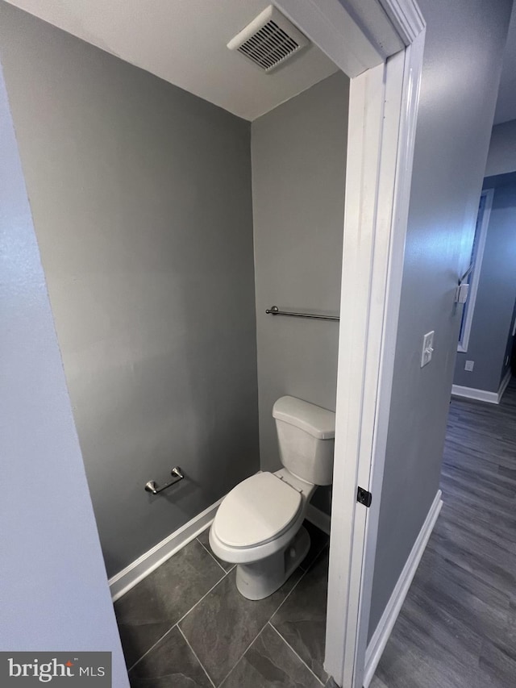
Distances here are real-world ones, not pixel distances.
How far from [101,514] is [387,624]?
132 centimetres

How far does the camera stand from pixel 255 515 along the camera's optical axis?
4.17ft

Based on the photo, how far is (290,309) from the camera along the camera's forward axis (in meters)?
1.60

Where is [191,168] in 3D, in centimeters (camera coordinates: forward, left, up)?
(137, 32, 85)

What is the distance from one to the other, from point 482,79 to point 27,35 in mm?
1608

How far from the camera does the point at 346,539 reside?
857 mm

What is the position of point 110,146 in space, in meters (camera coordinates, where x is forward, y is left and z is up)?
(1.12, 0.59, 0.79)

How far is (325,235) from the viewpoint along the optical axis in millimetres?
1389

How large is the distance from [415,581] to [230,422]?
4.04 feet

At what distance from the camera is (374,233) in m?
0.65

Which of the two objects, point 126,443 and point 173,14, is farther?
point 126,443

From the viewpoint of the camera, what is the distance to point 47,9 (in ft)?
2.94

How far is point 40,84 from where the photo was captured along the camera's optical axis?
3.13 feet

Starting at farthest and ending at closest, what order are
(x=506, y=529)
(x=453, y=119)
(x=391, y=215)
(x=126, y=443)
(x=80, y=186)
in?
(x=506, y=529)
(x=126, y=443)
(x=80, y=186)
(x=453, y=119)
(x=391, y=215)

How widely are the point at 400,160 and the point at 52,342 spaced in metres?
0.72

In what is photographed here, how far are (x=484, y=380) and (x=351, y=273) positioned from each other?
3417 mm

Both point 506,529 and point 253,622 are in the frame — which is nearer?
point 253,622

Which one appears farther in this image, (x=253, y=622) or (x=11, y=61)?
(x=253, y=622)

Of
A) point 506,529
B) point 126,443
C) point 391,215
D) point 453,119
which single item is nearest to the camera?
point 391,215

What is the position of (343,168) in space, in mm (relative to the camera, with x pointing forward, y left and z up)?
(1268, -388, 792)

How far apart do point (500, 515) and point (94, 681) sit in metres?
2.25

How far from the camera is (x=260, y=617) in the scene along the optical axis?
4.13 ft

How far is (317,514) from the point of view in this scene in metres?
1.71
